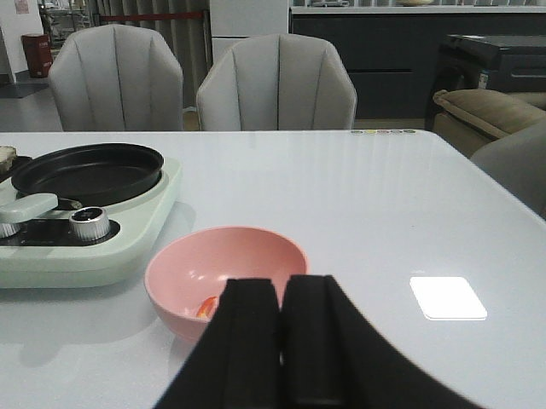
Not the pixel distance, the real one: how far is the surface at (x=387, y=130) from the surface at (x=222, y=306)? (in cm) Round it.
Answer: 85 centimeters
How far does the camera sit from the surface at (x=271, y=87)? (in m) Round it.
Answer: 1.33 meters
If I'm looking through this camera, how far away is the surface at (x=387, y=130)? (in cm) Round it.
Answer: 90 centimeters
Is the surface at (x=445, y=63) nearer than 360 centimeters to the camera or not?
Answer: yep
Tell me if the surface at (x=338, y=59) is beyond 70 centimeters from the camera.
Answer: yep
